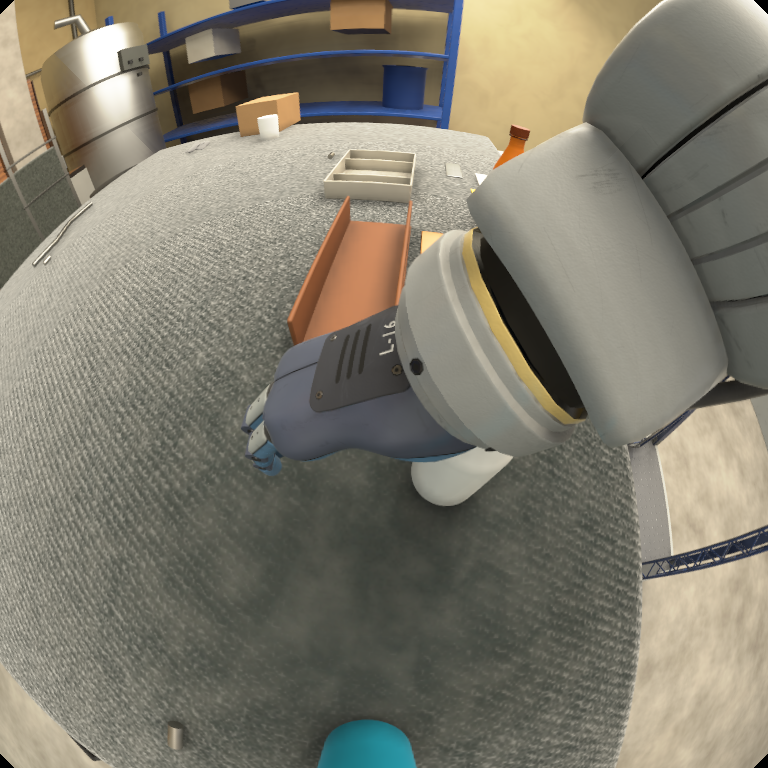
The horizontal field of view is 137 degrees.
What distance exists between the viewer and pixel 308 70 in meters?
2.300

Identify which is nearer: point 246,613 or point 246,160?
point 246,613

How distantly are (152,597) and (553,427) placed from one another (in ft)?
1.179

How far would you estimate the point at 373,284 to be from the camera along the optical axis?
434 mm

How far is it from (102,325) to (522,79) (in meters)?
4.138

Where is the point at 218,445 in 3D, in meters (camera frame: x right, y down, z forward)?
(-0.173, 0.064, 0.302)

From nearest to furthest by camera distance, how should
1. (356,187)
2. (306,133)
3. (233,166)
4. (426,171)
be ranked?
(356,187)
(426,171)
(233,166)
(306,133)

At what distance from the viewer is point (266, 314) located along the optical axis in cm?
40.6

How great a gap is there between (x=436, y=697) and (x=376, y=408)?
0.916 ft

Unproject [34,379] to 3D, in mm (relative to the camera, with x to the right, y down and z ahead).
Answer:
(-629, -8, 330)

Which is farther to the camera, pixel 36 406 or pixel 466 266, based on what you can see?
pixel 36 406

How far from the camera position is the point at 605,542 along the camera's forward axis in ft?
0.830

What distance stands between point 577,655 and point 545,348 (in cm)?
33.7

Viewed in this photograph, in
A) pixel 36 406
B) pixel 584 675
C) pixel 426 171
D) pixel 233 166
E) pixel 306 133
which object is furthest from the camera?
pixel 306 133

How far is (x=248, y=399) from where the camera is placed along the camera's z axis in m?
0.334

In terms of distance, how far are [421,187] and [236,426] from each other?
66.0 cm

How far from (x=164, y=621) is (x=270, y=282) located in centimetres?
45.4

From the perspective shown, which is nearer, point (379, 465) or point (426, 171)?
point (379, 465)

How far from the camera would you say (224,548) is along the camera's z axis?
24.6cm

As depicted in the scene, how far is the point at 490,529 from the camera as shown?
26.7 centimetres

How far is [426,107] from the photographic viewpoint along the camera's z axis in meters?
2.403

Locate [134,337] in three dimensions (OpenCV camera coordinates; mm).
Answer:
(-378, -70, 381)

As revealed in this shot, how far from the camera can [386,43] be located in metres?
2.007
